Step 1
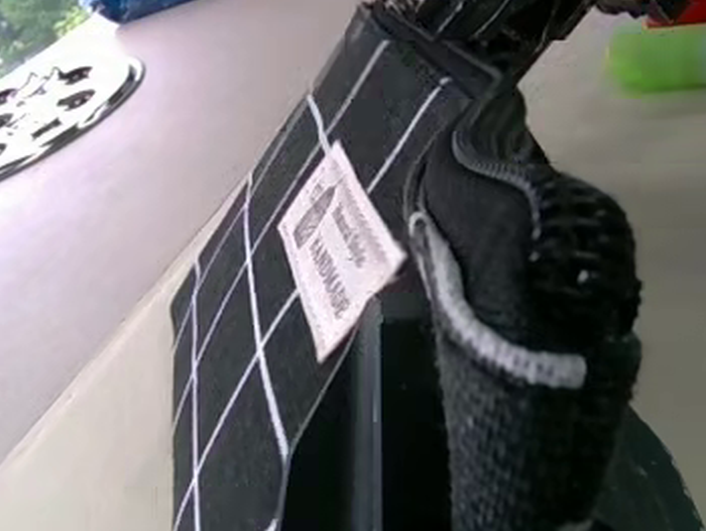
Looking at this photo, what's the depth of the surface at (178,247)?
30 cm.

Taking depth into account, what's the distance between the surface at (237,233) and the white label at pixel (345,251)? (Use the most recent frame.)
6 cm.

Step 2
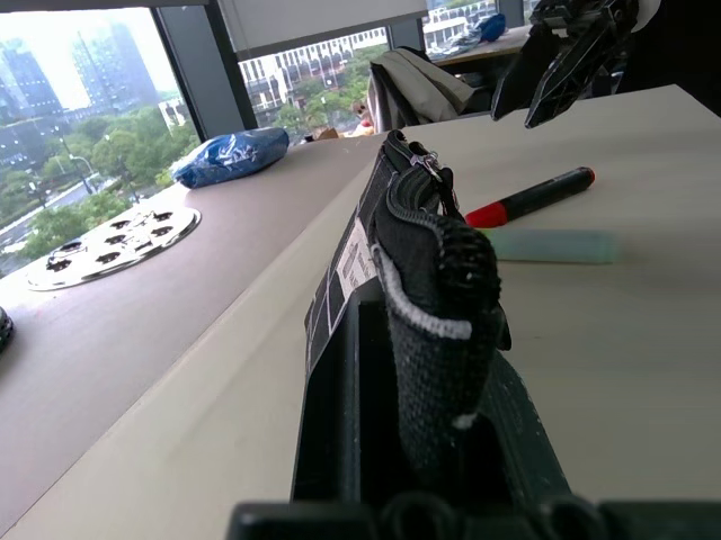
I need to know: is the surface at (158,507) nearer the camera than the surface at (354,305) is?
No.

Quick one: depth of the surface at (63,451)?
22 cm.

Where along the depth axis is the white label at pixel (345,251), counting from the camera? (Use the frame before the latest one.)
14 cm.

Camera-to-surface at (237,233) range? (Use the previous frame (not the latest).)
19 cm.

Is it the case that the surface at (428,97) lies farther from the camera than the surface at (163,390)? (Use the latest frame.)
Yes.

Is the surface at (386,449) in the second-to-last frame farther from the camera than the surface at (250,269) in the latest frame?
No.

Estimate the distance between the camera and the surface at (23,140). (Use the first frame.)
48 cm.

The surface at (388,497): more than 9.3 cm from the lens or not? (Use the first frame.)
No.

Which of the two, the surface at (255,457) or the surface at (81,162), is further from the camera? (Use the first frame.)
The surface at (81,162).

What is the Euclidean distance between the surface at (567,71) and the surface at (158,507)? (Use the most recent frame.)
34 cm.

